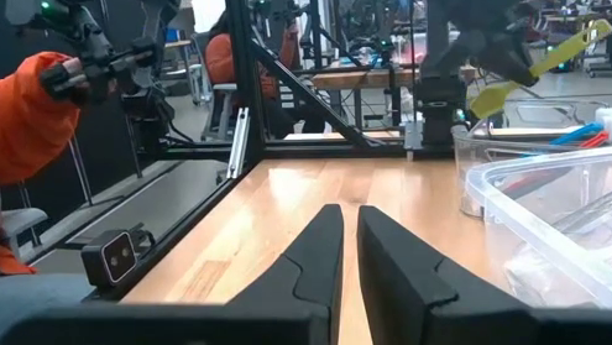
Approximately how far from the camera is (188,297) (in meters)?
0.419

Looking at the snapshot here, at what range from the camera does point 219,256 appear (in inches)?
19.62

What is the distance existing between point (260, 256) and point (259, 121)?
1.319ft

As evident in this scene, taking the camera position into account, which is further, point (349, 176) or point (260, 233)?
point (349, 176)

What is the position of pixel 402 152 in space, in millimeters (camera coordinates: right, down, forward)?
(195, -40, 810)

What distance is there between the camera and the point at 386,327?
0.083 m

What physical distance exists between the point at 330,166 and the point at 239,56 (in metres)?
0.283

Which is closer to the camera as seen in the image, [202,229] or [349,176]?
[202,229]

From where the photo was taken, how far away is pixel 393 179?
693 mm

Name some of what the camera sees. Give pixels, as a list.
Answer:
- orange sleeve [22, 108]

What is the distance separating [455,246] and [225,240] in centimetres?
29.0

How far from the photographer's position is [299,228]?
553 millimetres

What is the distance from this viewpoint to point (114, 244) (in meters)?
0.443

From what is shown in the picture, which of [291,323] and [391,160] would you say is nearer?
[291,323]

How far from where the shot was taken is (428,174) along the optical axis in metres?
0.694

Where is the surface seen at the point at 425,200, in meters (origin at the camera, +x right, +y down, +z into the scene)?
(0.178, 0.042, 0.595)

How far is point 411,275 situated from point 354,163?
73.5 cm

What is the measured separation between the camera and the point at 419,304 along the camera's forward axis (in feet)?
0.209
